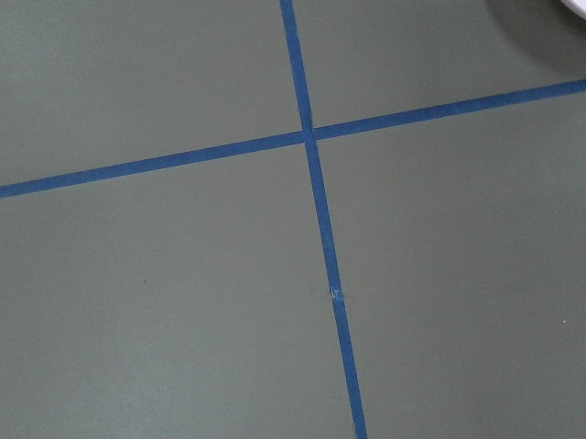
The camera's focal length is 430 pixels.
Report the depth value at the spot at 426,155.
I'd say 34.7 cm.
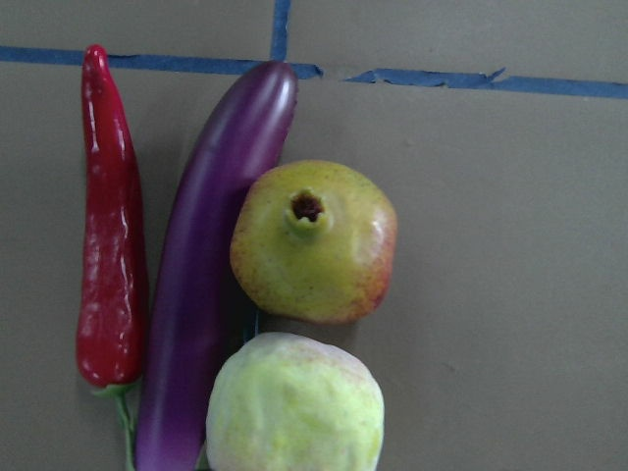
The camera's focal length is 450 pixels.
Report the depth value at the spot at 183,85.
I'd say 27.4 cm.
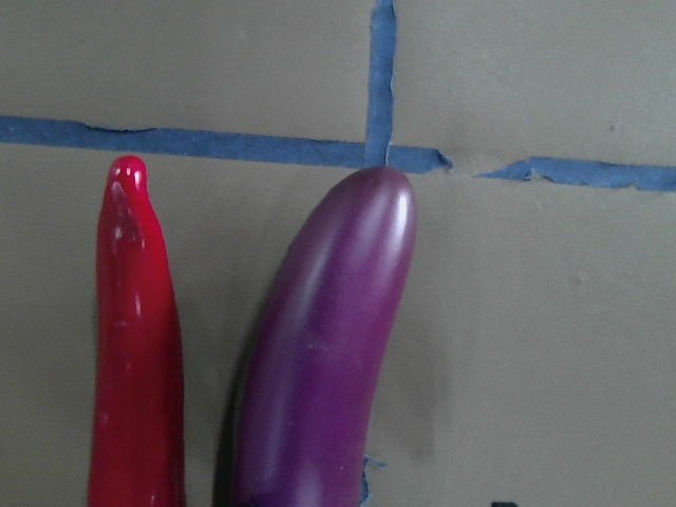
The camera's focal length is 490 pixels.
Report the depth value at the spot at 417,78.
I'd say 18.9 cm.
